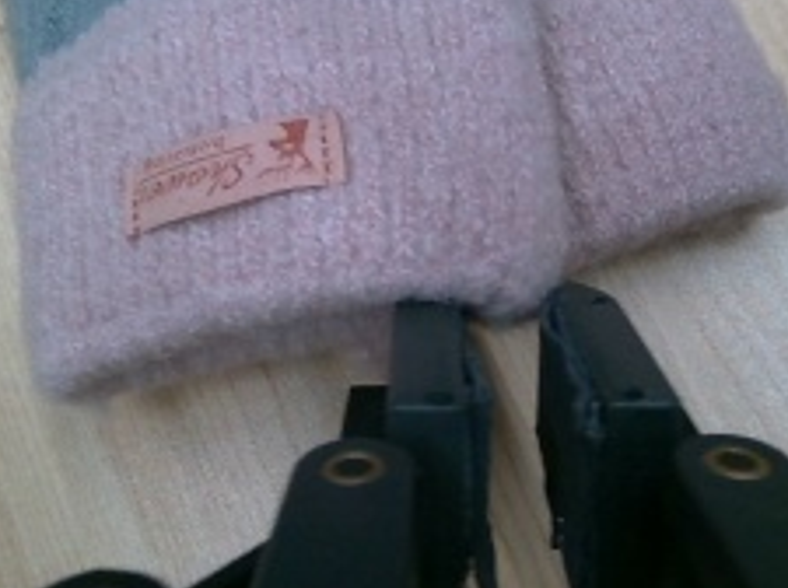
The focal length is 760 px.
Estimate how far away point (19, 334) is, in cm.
12.7
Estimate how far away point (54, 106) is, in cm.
10.4
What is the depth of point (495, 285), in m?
0.092
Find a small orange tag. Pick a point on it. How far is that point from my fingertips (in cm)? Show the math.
Where the fingertips would meet: at (496, 334), depth ~ 11.2 cm
Small orange tag: at (239, 176), depth ~ 9.1 cm
Ahead = object depth - fingertip depth = 9.1 - 11.2 = -2.1 cm
Right of the fingertips ~ -3.2 cm
Down from the fingertips ~ -2.0 cm
Straight-line distance = sqrt(ahead**2 + right**2 + down**2) = sqrt((-2.1)**2 + (-3.2)**2 + (-2.0)**2) = 4.3 cm
